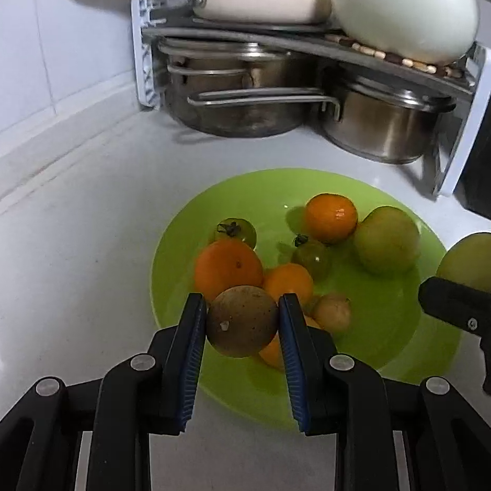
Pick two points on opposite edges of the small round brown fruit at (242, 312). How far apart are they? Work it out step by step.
Actual size ≈ 2.7 cm
Edge pixels: (242, 285), (242, 357)
Size in pixels = 357 - 285 = 72 px
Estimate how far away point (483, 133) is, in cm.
26.2
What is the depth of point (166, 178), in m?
0.31
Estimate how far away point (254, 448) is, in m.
0.14
